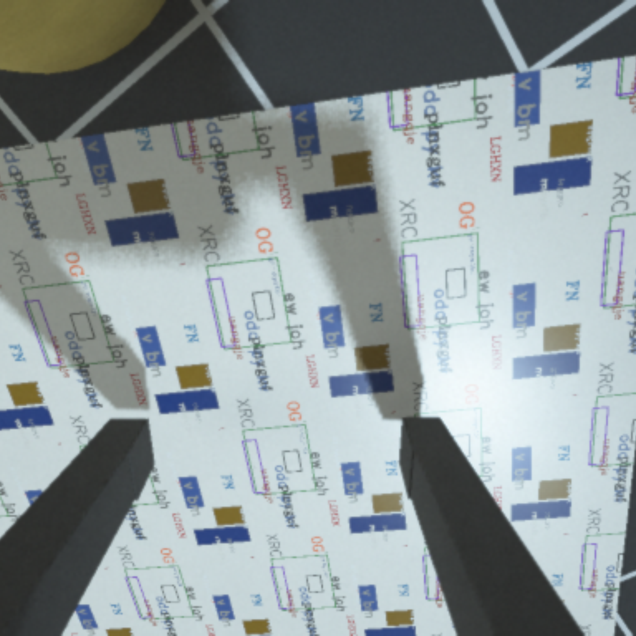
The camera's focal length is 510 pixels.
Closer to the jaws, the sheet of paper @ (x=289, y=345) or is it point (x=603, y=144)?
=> The sheet of paper
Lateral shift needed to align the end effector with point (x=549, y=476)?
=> Right: 80 mm
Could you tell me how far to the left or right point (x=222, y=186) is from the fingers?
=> Left: 12 mm
